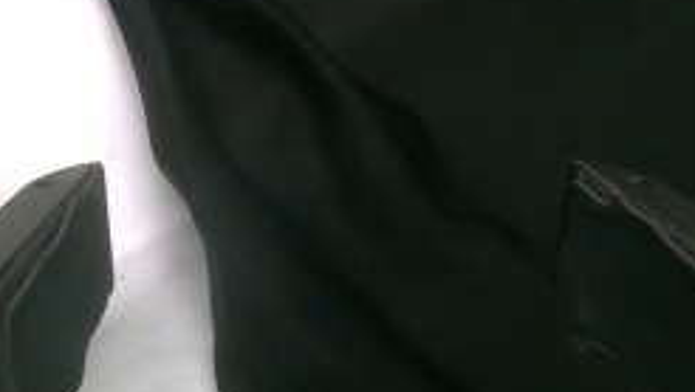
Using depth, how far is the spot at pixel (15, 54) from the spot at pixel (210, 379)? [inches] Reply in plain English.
Straight-line distance, the spot at pixel (15, 54) to the spot at pixel (210, 379): 3.3 inches.
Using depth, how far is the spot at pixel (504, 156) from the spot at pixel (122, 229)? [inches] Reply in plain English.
Straight-line distance, the spot at pixel (504, 156) to the spot at pixel (122, 229): 3.8 inches.
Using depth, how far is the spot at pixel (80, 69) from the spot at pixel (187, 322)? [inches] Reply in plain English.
Straight-line distance, the spot at pixel (80, 69) to the spot at pixel (187, 322): 2.5 inches.
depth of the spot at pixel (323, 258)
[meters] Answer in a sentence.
The camera sees the spot at pixel (323, 258) at a depth of 0.130 meters.
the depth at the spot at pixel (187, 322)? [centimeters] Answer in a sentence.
Seen from the camera, the spot at pixel (187, 322) lies at a depth of 11.9 centimeters.
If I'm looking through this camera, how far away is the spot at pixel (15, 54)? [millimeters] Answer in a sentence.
From where the picture was taken, the spot at pixel (15, 54) is about 129 millimeters away.
